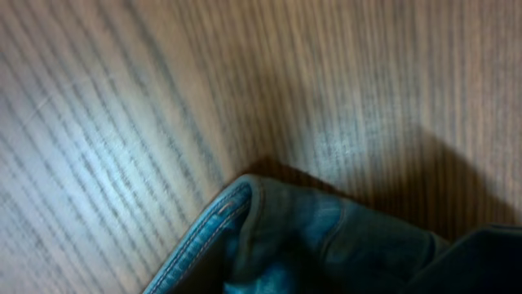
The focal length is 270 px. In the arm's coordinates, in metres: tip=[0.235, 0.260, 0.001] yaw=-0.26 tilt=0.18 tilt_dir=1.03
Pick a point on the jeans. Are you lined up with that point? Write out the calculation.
Jeans: pixel (281, 238)
Where the gripper would land: (259, 241)
Error right in the picture ≈ 0.007 m
Error up in the picture ≈ 0.003 m
Picture right, in the arm's axes = (cos(yaw), sin(yaw)) = (cos(-0.26), sin(-0.26)) = (0.966, -0.257)
Picture up, in the arm's axes = (-sin(yaw), cos(yaw)) = (0.257, 0.966)
Move = error right × picture right + error up × picture up = 0.007 × (0.966, -0.257) + 0.003 × (0.257, 0.966) = (0.008, 0.001) m
Goal = tip + move = (0.235, 0.260) + (0.008, 0.001) = (0.243, 0.261) m
Length of the move = √(0.008² + 0.001²) = 0.008 m
Lined up (within 0.02 m)? 0.008 < 0.02, so yes
